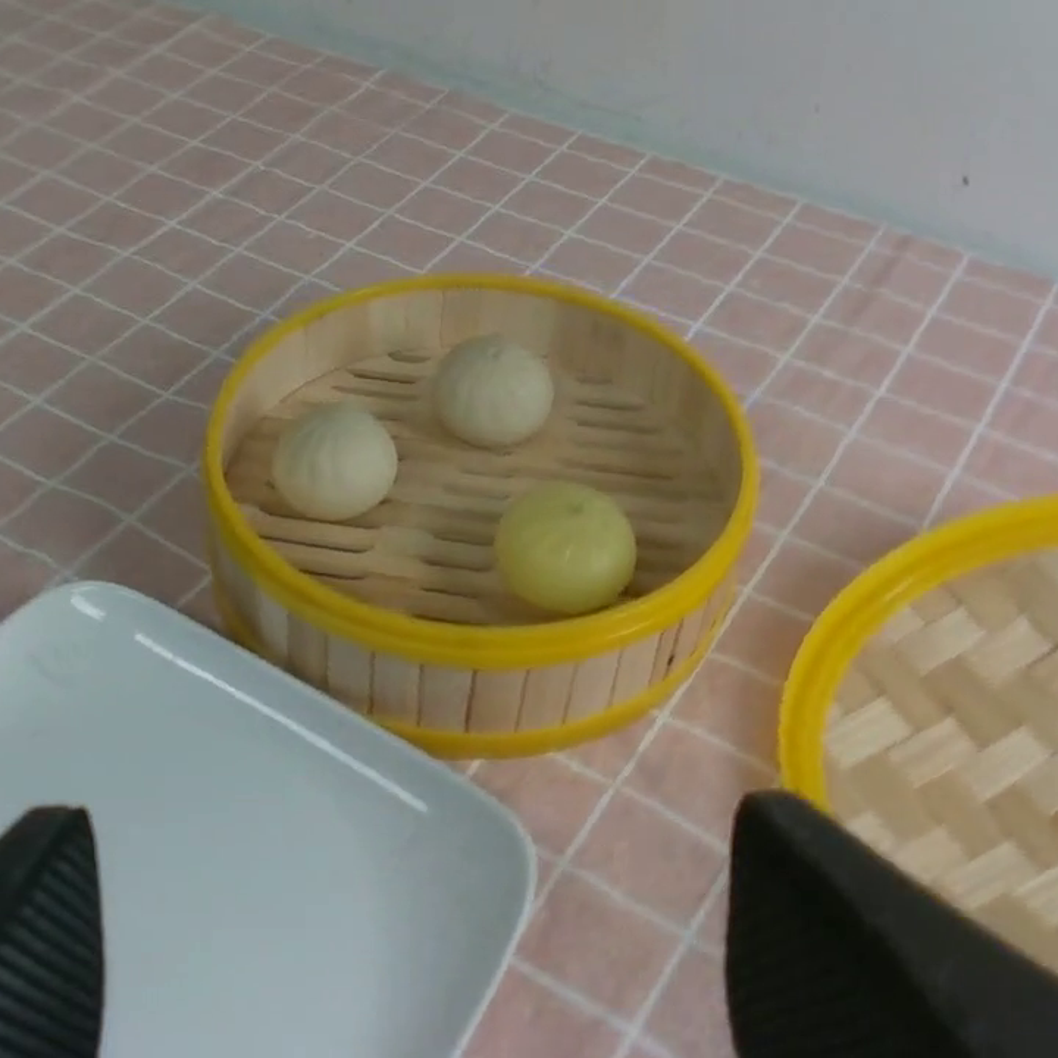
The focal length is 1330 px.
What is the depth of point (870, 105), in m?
0.723
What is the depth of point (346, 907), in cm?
45.5
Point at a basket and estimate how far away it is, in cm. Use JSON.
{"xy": [404, 663], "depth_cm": 47.4}
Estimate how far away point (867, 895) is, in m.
0.095
